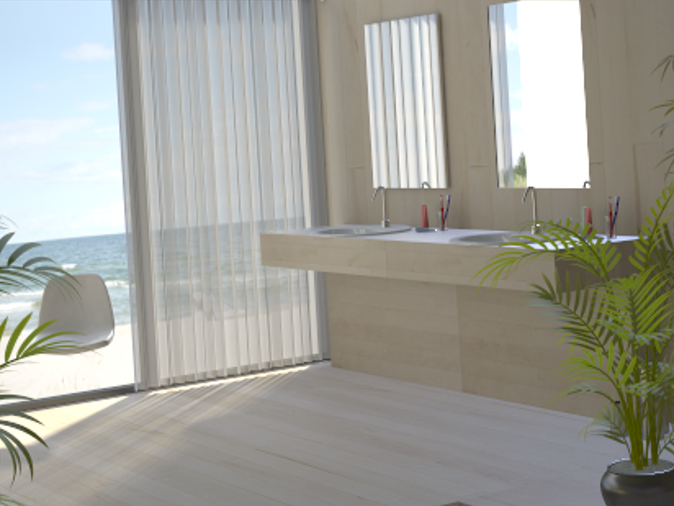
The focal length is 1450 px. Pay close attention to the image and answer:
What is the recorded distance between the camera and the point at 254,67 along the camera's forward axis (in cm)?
787

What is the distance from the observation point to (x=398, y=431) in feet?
20.5

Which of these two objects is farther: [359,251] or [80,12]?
[80,12]

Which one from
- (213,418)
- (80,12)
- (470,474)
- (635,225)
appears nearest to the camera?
(470,474)

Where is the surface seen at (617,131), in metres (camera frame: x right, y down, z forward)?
(1.20, -0.52, 6.13)

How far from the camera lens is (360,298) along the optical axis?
305 inches

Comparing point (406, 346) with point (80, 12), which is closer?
point (406, 346)

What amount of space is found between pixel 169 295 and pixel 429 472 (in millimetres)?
2559

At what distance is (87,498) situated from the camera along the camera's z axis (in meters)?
5.48

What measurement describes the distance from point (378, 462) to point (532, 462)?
1.99 feet

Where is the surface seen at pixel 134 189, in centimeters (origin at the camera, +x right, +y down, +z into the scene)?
(-103, -33, 747)

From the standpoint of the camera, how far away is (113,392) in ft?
24.9

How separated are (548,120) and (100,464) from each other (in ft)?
8.04

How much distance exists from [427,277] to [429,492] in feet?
4.90

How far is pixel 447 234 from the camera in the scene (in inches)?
269

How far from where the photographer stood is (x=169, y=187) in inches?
298

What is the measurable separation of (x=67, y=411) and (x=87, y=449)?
3.12 feet

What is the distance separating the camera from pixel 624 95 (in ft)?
19.9

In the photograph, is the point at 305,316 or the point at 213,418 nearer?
the point at 213,418

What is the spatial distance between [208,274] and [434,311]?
4.21 feet

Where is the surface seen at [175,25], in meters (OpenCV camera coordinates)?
(-0.84, -1.19, 7.54)

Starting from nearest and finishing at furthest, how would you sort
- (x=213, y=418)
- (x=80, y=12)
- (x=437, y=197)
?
(x=213, y=418), (x=437, y=197), (x=80, y=12)

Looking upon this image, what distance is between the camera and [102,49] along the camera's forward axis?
17603mm
